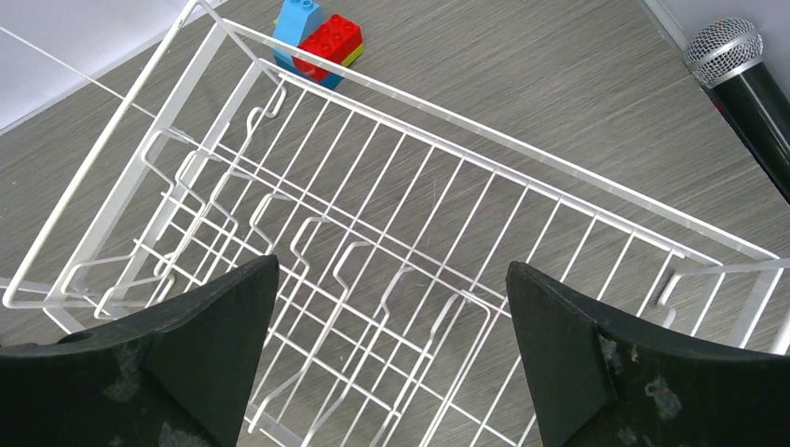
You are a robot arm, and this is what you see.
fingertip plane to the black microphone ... 21.4 centimetres
